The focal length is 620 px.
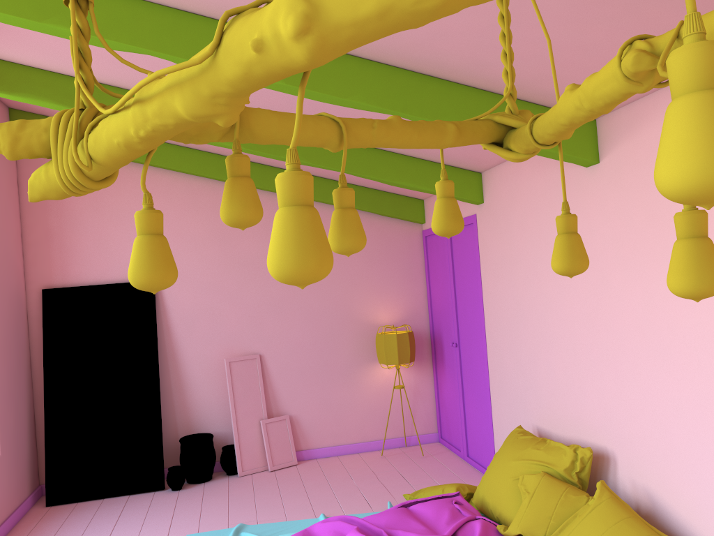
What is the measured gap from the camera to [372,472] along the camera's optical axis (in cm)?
653

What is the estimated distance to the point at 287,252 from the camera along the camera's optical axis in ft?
2.95

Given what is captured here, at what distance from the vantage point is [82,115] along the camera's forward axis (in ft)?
4.52

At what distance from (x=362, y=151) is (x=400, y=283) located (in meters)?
2.36

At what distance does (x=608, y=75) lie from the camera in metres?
1.25

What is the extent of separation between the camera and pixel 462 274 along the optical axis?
6.41 metres

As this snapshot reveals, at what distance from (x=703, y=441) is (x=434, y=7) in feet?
10.6

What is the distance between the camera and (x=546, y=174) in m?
4.58

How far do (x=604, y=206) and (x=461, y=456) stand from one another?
3.78 meters

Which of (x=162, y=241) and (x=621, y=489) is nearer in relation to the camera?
(x=162, y=241)

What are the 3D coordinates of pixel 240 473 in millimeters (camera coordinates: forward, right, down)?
(6718, -1269, 2153)

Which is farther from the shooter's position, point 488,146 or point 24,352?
point 24,352

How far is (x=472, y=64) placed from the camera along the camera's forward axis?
136 inches

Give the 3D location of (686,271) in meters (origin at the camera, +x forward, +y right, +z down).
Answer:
(1.17, 0.62, -0.01)

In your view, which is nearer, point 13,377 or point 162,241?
point 162,241

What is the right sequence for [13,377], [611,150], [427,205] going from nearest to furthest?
[611,150] → [13,377] → [427,205]

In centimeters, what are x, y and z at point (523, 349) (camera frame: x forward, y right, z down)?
(514, 139, 62)

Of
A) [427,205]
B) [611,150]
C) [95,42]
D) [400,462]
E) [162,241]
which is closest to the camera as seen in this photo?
[162,241]

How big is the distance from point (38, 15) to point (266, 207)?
3986 mm

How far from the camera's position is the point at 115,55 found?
1418mm

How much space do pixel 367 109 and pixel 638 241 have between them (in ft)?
5.81

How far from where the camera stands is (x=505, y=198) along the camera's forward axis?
17.3 ft

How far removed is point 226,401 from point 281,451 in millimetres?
837
